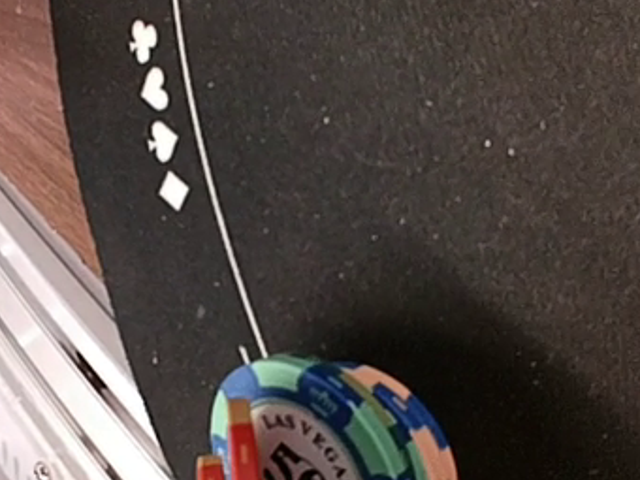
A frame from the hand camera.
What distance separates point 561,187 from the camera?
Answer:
8.0 cm
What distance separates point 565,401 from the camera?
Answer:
8.5 cm
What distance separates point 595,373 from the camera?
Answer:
8.1 cm
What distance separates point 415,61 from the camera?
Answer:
9.0 cm
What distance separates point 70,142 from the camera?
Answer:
15.3 cm
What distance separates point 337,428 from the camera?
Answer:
8.6 cm
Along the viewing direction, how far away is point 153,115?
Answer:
12.9 cm
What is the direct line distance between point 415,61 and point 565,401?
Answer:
5.3 cm
